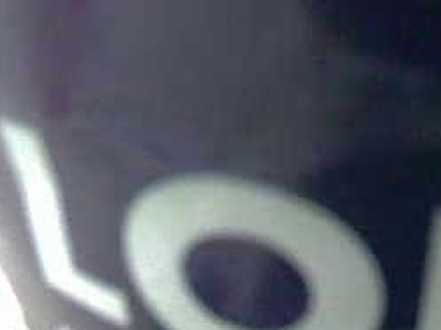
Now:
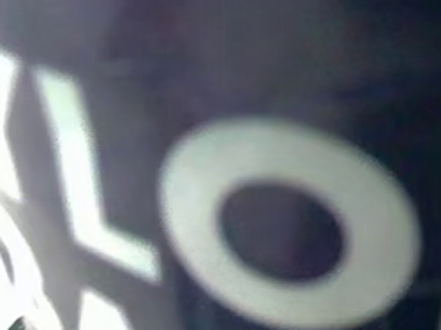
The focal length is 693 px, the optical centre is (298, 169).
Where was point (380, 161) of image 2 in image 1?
moved
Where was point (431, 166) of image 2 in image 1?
moved
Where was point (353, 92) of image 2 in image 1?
moved
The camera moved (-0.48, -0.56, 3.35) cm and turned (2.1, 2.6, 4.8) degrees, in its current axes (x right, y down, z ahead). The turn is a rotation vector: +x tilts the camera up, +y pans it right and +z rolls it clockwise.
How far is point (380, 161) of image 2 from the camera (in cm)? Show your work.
In image 1: it moved, so can't triangulate
Estimated depth ≈ 4.1 cm
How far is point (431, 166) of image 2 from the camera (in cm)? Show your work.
In image 1: it moved, so can't triangulate
Estimated depth ≈ 4.0 cm
